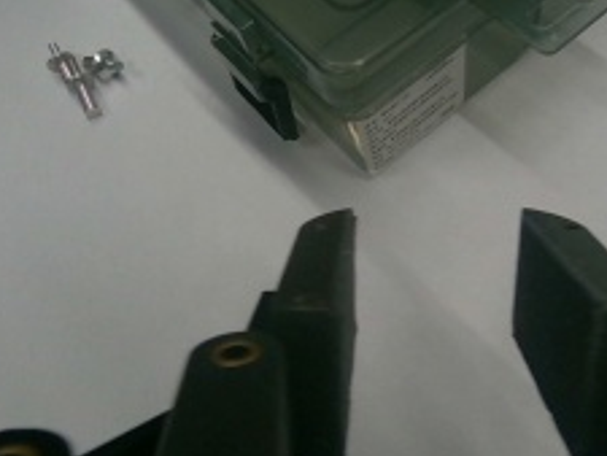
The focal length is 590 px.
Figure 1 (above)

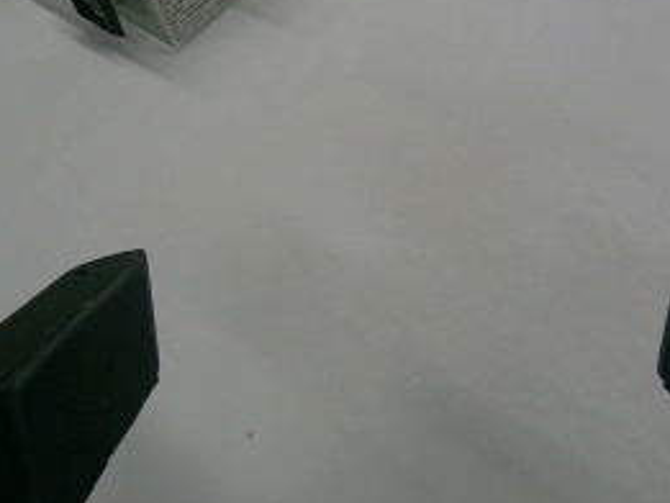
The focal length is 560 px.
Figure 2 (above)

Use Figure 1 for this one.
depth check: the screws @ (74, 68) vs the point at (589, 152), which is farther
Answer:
the screws @ (74, 68)
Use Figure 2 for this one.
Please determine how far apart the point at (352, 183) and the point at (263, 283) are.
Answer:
4.6cm
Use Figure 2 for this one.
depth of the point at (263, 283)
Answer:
18.1cm
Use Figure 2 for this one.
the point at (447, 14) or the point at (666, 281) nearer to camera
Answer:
the point at (666, 281)
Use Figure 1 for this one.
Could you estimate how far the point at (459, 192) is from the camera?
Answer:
15.7cm
